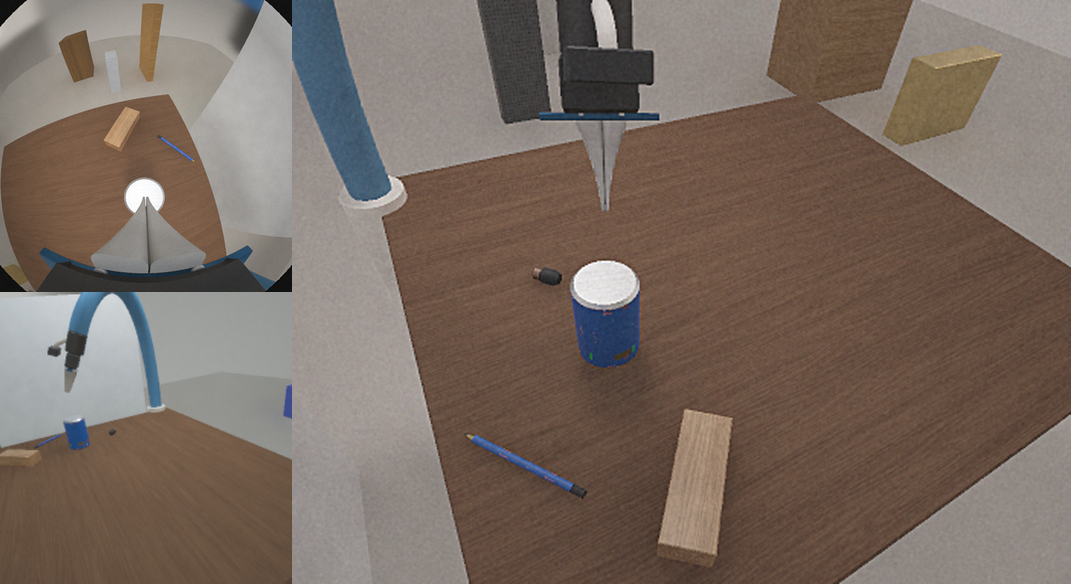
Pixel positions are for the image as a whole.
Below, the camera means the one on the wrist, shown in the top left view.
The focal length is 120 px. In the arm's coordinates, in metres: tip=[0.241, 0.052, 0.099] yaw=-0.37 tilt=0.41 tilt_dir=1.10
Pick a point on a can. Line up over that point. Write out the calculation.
Can: pixel (144, 190)
Where the gripper would land: (142, 198)
Error right in the picture ~ 0.003 m
Error up in the picture ~ 0.013 m
Picture right, in the arm's axes = (cos(yaw), sin(yaw)) = (cos(-0.37), sin(-0.37)) = (0.932, -0.362)
Picture up, in the arm's axes = (-sin(yaw), cos(yaw)) = (0.362, 0.932)
Move = error right * picture right + error up * picture up = 0.003 * (0.932, -0.362) + 0.013 * (0.362, 0.932) = (0.008, 0.011) m
Goal = tip + move = (0.241, 0.052) + (0.008, 0.011) = (0.249, 0.063) m
Length of the move = sqrt(0.008**2 + 0.011**2) = 0.014 m
Already lined up (within 0.02 m)? 0.014 < 0.02, so yes
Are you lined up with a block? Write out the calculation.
Block: pixel (122, 129)
Where the gripper would land: (142, 198)
Error right in the picture ~ -0.056 m
Error up in the picture ~ 0.180 m
Picture right, in the arm's axes = (cos(yaw), sin(yaw)) = (cos(-0.37), sin(-0.37)) = (0.932, -0.362)
Picture up, in the arm's axes = (-sin(yaw), cos(yaw)) = (0.362, 0.932)
Move = error right * picture right + error up * picture up = -0.056 * (0.932, -0.362) + 0.180 * (0.362, 0.932) = (0.013, 0.188) m
Goal = tip + move = (0.241, 0.052) + (0.013, 0.188) = (0.254, 0.240) m
Length of the move = sqrt(0.013**2 + 0.188**2) = 0.188 m
Lined up (within 0.02 m)? 0.188 >= 0.02, so no
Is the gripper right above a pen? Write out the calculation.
Pen: pixel (175, 148)
Where the gripper would land: (142, 198)
Error right in the picture ~ 0.102 m
Error up in the picture ~ 0.137 m
Picture right, in the arm's axes = (cos(yaw), sin(yaw)) = (cos(-0.37), sin(-0.37)) = (0.932, -0.362)
Picture up, in the arm's axes = (-sin(yaw), cos(yaw)) = (0.362, 0.932)
Move = error right * picture right + error up * picture up = 0.102 * (0.932, -0.362) + 0.137 * (0.362, 0.932) = (0.145, 0.091) m
Goal = tip + move = (0.241, 0.052) + (0.145, 0.091) = (0.386, 0.143) m
Length of the move = sqrt(0.145**2 + 0.091**2) = 0.171 m
Lined up (within 0.02 m)? 0.171 >= 0.02, so no
